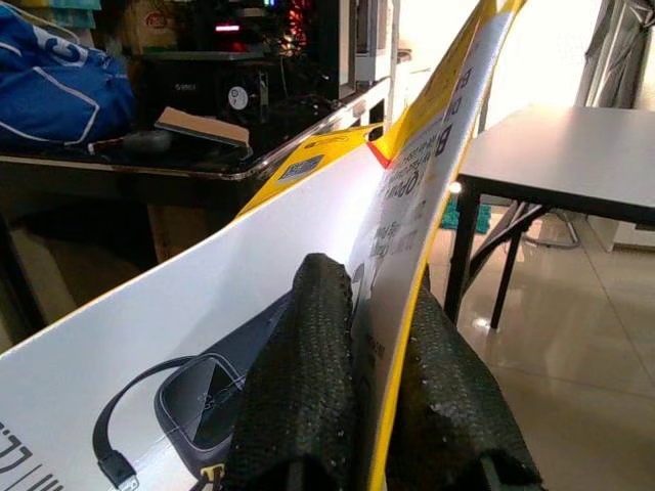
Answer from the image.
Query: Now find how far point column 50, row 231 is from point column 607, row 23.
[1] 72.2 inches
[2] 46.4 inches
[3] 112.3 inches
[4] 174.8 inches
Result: 1
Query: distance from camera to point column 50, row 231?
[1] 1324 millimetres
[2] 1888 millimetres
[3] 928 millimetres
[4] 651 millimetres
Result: 3
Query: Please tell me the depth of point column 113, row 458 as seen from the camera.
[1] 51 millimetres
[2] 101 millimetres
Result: 2
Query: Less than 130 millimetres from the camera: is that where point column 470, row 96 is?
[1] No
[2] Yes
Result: 2
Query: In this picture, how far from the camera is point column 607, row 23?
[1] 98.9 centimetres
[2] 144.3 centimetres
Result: 2
